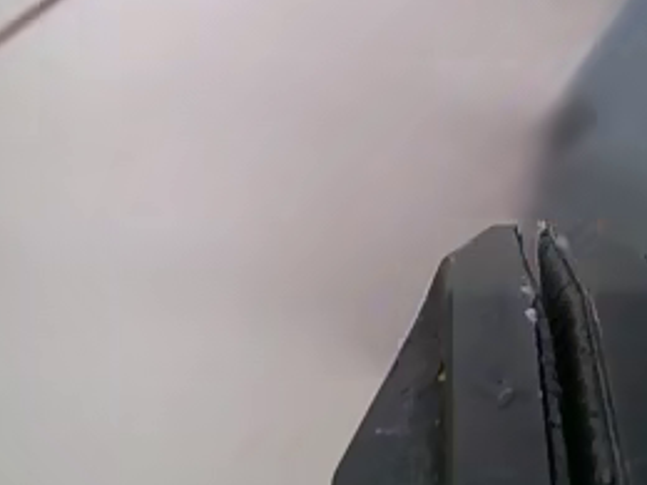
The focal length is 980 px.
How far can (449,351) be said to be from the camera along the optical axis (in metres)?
0.072

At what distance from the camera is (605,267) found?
0.259ft

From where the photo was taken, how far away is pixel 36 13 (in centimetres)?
27.3

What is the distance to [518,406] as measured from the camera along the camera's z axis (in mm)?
67

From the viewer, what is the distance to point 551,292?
0.081m

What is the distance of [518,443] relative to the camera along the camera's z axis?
6.4 cm

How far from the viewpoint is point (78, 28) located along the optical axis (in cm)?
26.8

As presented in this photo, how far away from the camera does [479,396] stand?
0.222 ft
